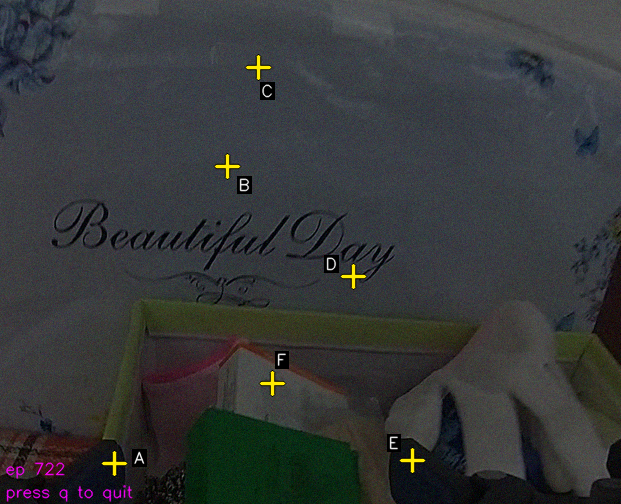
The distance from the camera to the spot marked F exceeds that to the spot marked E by 11.5 cm.
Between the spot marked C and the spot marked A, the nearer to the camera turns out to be the spot marked A.
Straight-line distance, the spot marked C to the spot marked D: 11.6 cm.
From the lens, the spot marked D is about 28.9 cm away.
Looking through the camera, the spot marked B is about 25.7 cm away.
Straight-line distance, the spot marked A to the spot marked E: 7.1 cm.
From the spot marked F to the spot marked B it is 10.2 cm.
